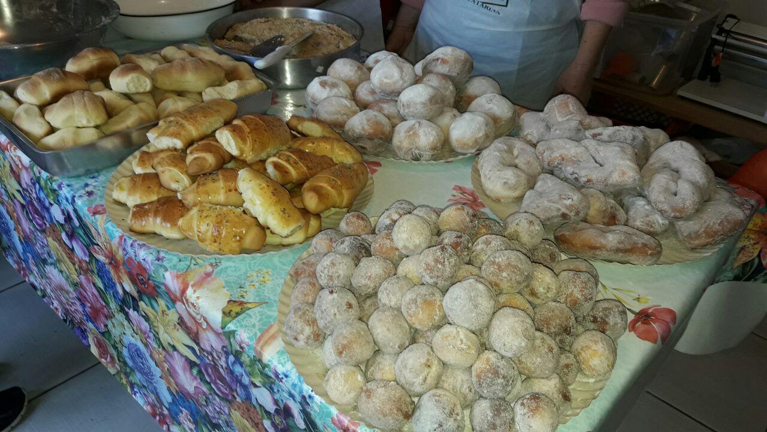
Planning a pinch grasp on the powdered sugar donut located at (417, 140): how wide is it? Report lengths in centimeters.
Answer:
approx. 7.8 cm
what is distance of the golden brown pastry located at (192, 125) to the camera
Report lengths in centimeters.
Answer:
approx. 94.6 cm
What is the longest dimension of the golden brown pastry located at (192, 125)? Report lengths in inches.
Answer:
approx. 5.3 in
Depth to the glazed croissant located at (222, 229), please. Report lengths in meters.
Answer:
approx. 0.803 m
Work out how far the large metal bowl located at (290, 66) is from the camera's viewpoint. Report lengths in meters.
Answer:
approx. 1.220 m
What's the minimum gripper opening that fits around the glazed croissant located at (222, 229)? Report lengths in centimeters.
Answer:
approx. 5.7 cm
